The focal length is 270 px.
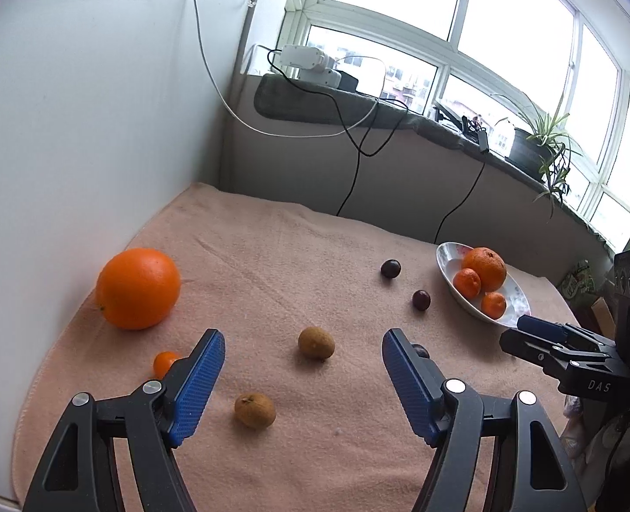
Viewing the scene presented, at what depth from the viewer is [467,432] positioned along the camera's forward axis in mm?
50

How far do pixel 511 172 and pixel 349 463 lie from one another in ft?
2.185

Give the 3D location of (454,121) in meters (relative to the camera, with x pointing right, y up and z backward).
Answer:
(0.435, 0.415, -0.675)

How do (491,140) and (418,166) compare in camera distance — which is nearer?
(418,166)

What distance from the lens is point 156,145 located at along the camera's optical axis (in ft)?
0.807

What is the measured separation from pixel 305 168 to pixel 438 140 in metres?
0.280

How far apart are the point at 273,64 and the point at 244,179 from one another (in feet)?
0.910

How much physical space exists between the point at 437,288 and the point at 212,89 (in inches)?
17.69

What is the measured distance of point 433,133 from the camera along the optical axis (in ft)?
1.518

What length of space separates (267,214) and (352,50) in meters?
1.110

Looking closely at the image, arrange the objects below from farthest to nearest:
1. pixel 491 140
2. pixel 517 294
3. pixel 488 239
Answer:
pixel 491 140
pixel 488 239
pixel 517 294

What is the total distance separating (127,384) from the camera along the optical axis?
13.9 centimetres

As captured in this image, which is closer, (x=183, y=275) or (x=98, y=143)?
(x=98, y=143)

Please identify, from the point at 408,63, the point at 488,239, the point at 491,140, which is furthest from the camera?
the point at 491,140

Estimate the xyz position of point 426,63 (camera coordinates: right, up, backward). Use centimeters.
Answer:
(54.7, 92.8, -97.0)

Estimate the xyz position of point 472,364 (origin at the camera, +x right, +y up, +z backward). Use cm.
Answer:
(17.1, -11.6, -23.7)

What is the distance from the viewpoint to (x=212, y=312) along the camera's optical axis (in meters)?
0.219

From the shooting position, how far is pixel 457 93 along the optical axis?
103.4cm

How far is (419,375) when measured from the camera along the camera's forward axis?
7.8 cm

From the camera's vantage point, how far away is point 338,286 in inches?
11.44

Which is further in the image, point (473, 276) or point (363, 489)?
point (473, 276)

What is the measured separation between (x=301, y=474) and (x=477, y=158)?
618mm

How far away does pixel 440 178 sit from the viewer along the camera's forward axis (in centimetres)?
51.1
